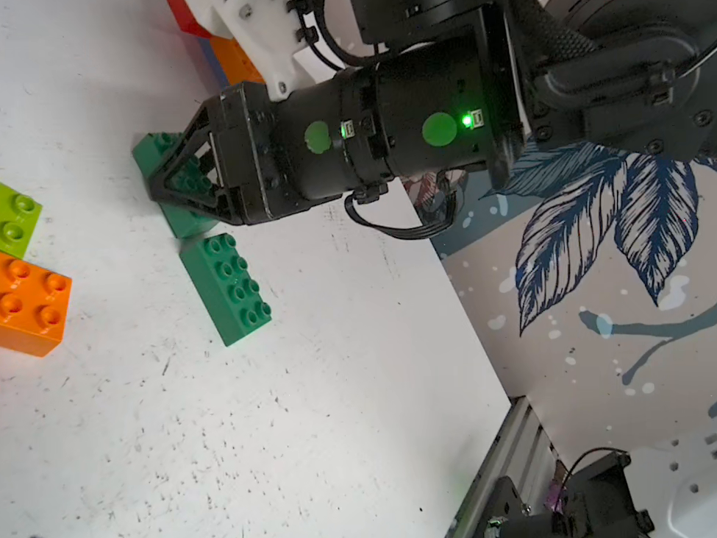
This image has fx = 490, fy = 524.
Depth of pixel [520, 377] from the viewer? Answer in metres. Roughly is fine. 0.76 m
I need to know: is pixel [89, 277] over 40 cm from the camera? No
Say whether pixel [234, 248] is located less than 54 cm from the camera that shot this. Yes
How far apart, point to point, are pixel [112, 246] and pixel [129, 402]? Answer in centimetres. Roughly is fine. 9 cm
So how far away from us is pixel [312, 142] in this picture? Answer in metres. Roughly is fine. 0.26 m
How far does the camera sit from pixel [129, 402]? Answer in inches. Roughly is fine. 9 in
